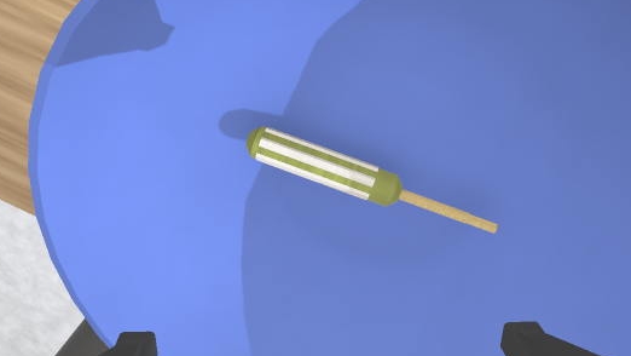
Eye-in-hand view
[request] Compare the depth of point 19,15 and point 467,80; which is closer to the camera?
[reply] point 467,80
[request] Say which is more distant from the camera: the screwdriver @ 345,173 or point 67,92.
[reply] screwdriver @ 345,173
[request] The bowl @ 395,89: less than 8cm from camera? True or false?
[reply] False
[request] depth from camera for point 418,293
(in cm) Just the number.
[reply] 21.3
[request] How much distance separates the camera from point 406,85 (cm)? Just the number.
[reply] 17.4
